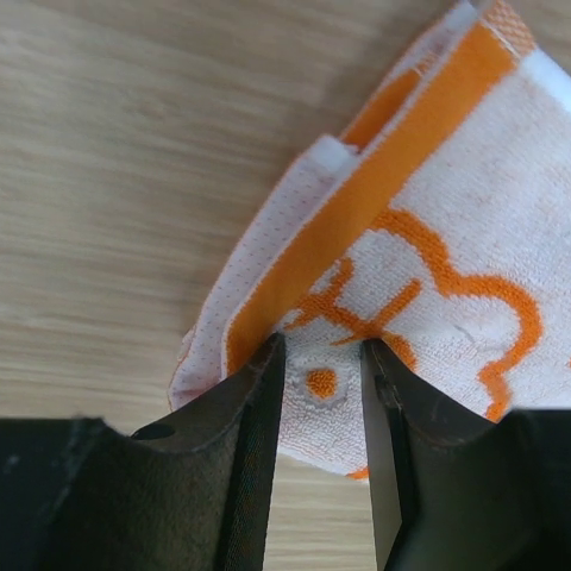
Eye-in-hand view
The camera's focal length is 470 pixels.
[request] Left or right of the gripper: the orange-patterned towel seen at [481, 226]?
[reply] right
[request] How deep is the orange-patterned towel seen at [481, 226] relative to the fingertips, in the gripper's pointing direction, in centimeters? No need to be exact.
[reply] 2 cm
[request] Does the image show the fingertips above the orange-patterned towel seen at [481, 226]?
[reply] no
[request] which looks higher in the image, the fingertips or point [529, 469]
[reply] the fingertips
